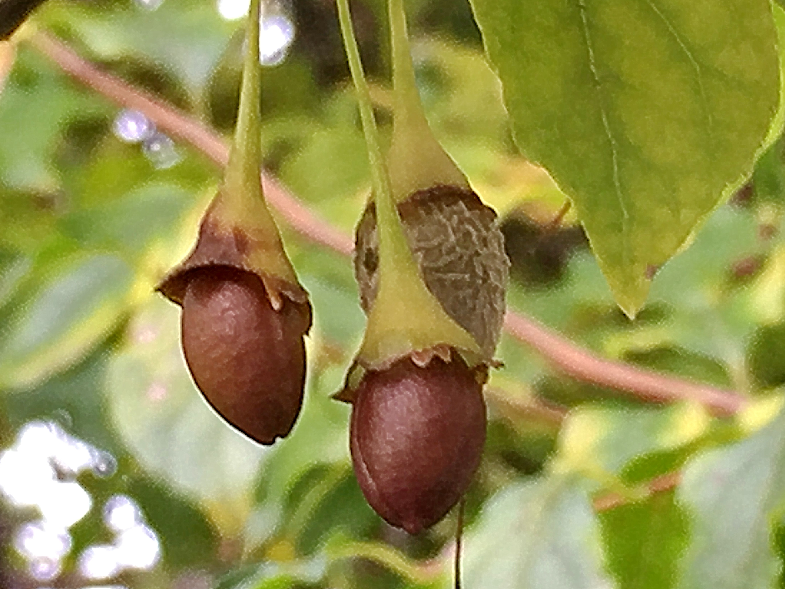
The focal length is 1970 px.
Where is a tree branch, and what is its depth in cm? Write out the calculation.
Location: (342, 242)
Opposite edges: (29, 38), (732, 412)
Apparent span = √((732 - 29)² + (412 - 38)²) = 796 px
Real span ≈ 6.5 cm
Distance = focal length · real span / apparent span = 1970 · 6.5 / 796 = 16.1 cm
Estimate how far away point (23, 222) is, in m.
0.20
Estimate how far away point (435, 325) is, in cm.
8.4
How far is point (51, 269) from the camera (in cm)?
17.3
